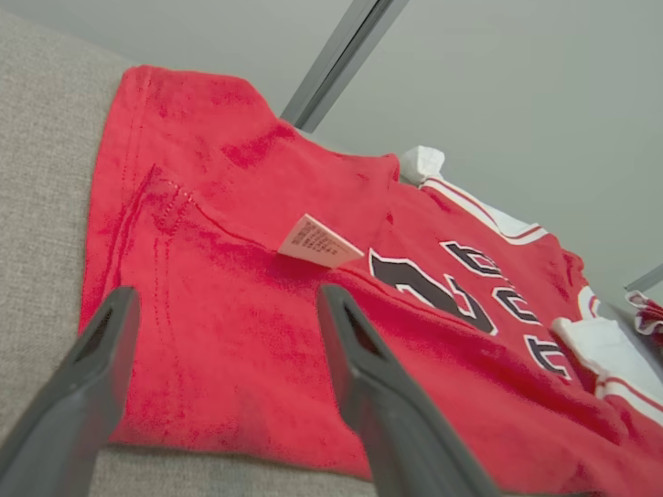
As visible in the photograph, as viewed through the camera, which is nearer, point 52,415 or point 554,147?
point 52,415

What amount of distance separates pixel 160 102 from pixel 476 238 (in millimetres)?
240

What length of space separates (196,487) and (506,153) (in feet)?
2.784

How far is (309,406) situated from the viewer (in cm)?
14.8

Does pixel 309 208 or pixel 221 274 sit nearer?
pixel 221 274

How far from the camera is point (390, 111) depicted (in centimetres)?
73.7

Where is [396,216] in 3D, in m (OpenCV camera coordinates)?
(0.039, -0.020, 0.292)

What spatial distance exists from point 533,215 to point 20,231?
1.002m

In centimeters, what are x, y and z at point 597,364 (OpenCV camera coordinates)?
(15.5, 6.9, 29.2)

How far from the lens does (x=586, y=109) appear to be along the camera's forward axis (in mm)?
833

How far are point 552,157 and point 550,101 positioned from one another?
12.5cm

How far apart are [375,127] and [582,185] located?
0.472 meters

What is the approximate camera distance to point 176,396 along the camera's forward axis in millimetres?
119

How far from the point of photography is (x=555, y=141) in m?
0.868

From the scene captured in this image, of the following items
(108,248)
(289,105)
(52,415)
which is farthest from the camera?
(289,105)

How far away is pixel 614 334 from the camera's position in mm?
364

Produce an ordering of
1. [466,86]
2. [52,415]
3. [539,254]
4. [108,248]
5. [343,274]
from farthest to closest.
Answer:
[466,86]
[539,254]
[343,274]
[108,248]
[52,415]

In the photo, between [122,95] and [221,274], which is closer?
[221,274]

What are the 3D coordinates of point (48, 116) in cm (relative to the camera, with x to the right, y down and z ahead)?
(-12.8, -6.1, 18.5)

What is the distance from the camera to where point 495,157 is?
0.859m

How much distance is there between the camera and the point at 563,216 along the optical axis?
102.4cm

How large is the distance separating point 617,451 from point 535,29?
0.644 metres

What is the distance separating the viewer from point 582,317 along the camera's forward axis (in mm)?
373
